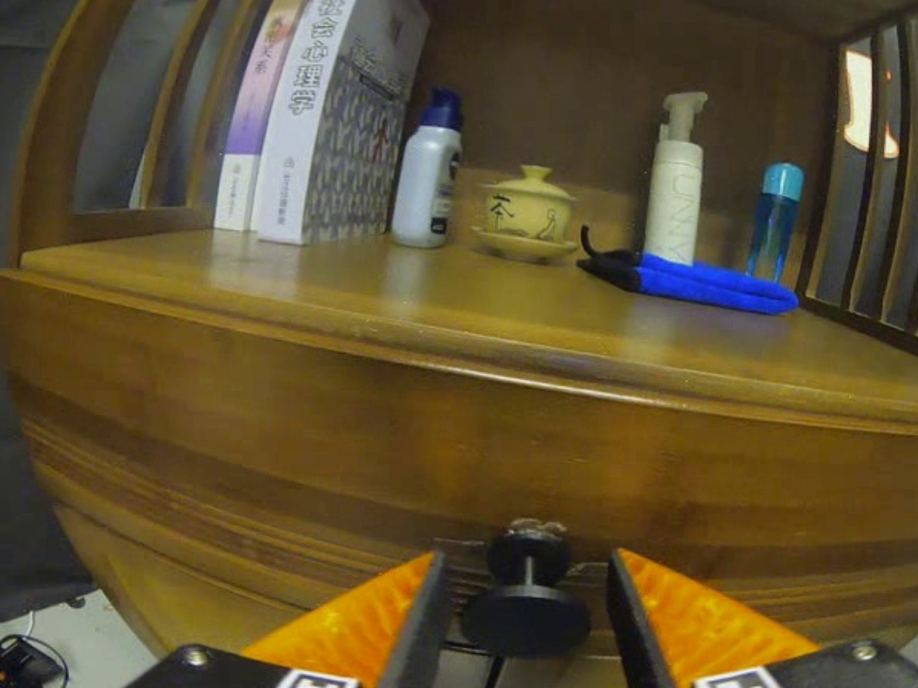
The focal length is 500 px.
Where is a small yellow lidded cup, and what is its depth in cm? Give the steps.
Position in the image: (527, 207)
Opposite edges: (483, 214), (572, 214)
Size in the image = 572 - 483 = 89 px
Physical size ≈ 6.6 cm
Distance from the camera = focal length · physical size / size in the image = 500 · 6.6 / 89 = 37.1 cm
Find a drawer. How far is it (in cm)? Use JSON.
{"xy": [512, 468], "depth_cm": 15.5}
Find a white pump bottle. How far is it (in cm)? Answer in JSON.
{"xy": [675, 184], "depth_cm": 37.6}
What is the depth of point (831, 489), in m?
0.16
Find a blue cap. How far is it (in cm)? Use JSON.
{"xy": [443, 109], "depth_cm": 32.4}
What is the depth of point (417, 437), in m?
0.15
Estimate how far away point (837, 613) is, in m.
0.18
